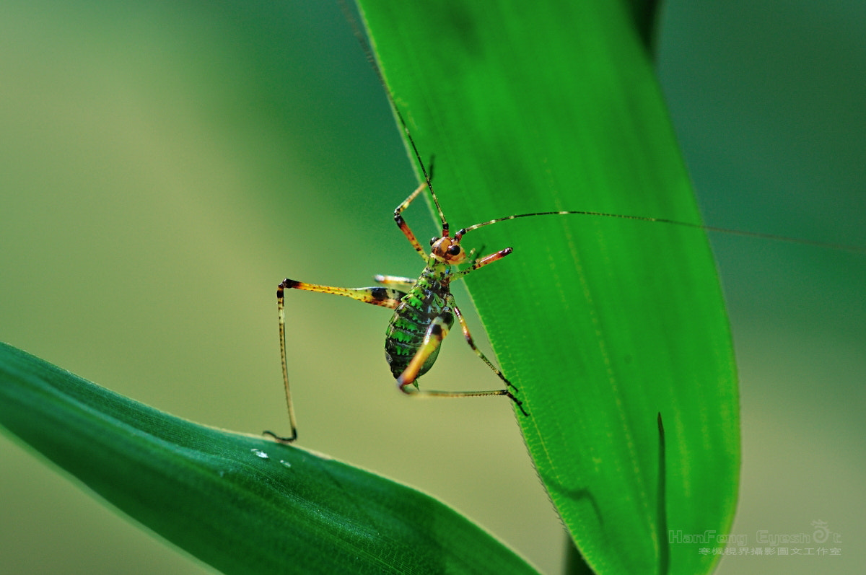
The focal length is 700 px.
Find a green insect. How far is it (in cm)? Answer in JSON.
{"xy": [416, 306], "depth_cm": 4.6}
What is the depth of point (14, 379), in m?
0.024
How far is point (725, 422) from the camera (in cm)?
3.0
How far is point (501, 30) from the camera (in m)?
0.030
